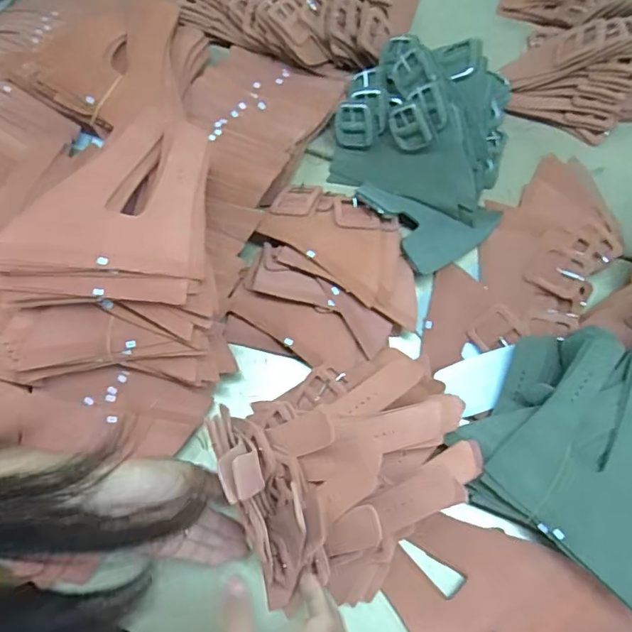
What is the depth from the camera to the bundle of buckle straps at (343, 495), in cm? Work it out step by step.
Opposite edges: (227, 500), (463, 406)
Physical size parallel to the image plane ≈ 22.1 cm
Size in pixels = √((463 − 227)² + (500 − 406)²) = 254 px
Focal length ≈ 530 px
Distance from the camera = focal length × physical size / size in pixels = 530 × 22.1 / 254 = 46.1 cm
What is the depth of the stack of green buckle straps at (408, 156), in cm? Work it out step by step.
Opposite edges: (416, 37), (416, 273)
Physical size parallel to the image plane ≈ 25.0 cm
Size in pixels = 273 − 37 = 236 px
Distance from the camera = focal length × physical size / size in pixels = 530 × 25.0 / 236 = 56.1 cm
